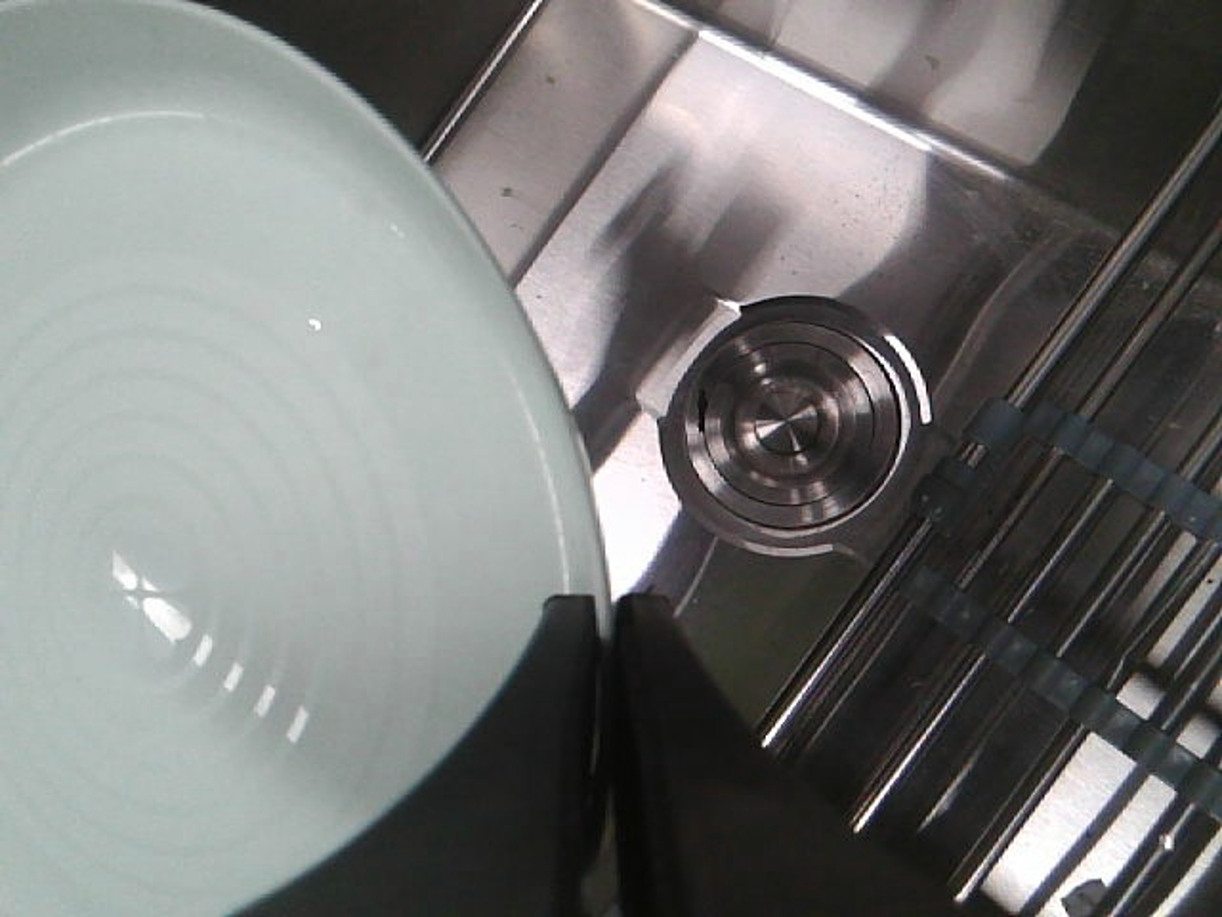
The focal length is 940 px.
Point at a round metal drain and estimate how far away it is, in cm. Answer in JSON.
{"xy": [787, 421], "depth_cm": 44.7}
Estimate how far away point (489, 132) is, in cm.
51.5
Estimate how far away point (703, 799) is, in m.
0.072
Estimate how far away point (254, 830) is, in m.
0.149
